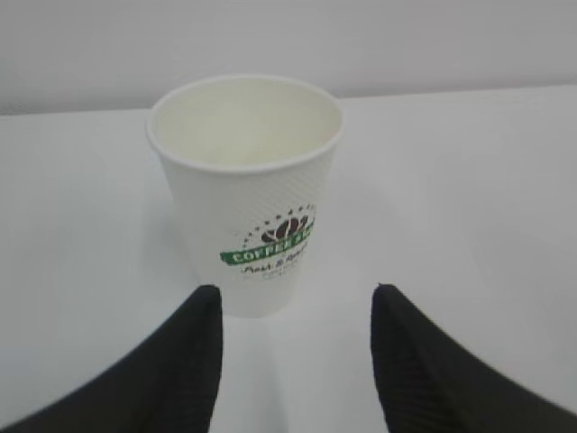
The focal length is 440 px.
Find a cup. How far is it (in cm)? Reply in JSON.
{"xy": [244, 189], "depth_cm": 18.1}
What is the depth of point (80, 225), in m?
0.314
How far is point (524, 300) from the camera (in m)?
0.278
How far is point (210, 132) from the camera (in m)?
0.242
